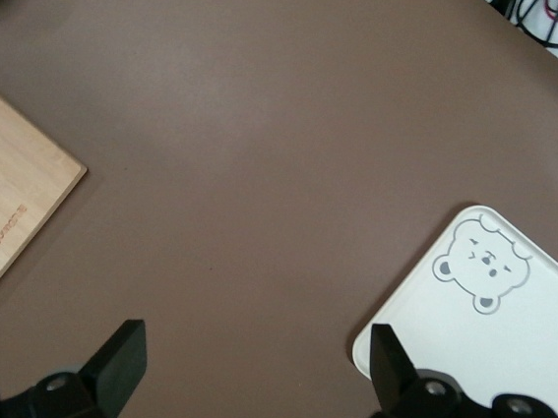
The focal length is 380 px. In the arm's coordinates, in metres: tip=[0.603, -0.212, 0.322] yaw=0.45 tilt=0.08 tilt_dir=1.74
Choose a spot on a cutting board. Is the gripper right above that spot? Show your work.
Cutting board: pixel (20, 175)
Going straight down, the gripper lands at: (269, 246)
Error right in the picture ≈ -0.307 m
Error up in the picture ≈ 0.097 m
Picture right, in the arm's axes = (cos(yaw), sin(yaw)) = (cos(0.45), sin(0.45)) = (0.900, 0.435)
Picture up, in the arm's axes = (-sin(yaw), cos(yaw)) = (-0.435, 0.900)
Move = error right × picture right + error up × picture up = -0.307 × (0.900, 0.435) + 0.097 × (-0.435, 0.900) = (-0.318, -0.046) m
Target = tip + move = (0.603, -0.212) + (-0.318, -0.046) = (0.285, -0.258) m
Length of the move = √((-0.318)² + (-0.046)²) = 0.321 m
Lined up (within 0.02 m)? 0.321 ≥ 0.02, so no
